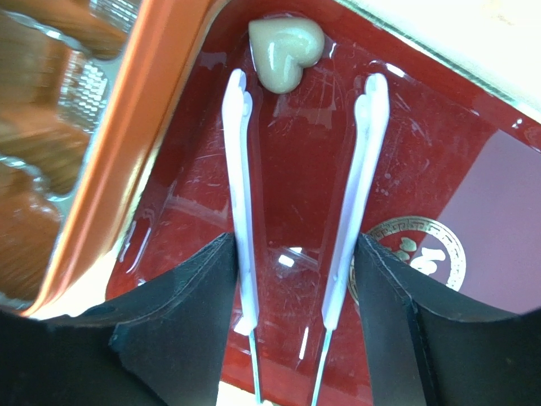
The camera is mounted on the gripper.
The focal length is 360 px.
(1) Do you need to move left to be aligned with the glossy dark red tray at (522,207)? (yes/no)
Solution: No.
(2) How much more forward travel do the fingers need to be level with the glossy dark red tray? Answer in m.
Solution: 0.018 m.
